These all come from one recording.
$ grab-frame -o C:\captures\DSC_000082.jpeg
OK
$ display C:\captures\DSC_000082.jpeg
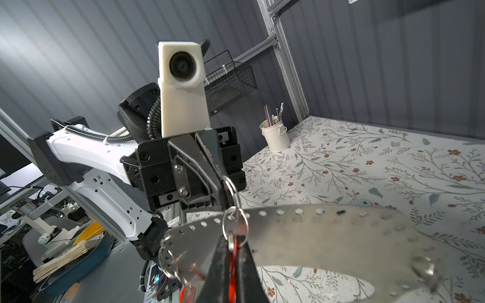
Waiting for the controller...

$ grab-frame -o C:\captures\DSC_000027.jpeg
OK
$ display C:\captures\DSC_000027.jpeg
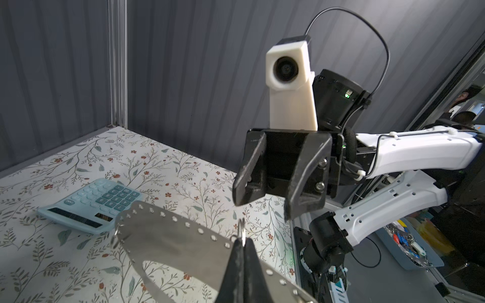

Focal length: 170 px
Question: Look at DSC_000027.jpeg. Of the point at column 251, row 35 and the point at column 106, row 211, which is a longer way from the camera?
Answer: The point at column 251, row 35 is further.

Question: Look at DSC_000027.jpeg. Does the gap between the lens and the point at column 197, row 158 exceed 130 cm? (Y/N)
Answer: N

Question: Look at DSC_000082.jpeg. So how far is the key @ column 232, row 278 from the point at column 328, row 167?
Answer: Looks like 52.9 cm.

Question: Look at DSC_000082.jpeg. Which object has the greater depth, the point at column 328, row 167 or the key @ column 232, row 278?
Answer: The point at column 328, row 167 is further away.

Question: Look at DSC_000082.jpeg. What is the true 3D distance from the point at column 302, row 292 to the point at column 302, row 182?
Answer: Looks like 26.8 cm.

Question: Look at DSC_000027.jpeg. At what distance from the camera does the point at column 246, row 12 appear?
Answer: I'd estimate 49.4 cm.

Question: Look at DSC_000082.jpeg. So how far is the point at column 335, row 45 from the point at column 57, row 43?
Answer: Around 91.3 cm, point to point.

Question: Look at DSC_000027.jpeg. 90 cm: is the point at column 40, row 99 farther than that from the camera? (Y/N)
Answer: N

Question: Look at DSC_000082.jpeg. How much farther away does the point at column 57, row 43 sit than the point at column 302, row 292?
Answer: 24.4 cm farther.

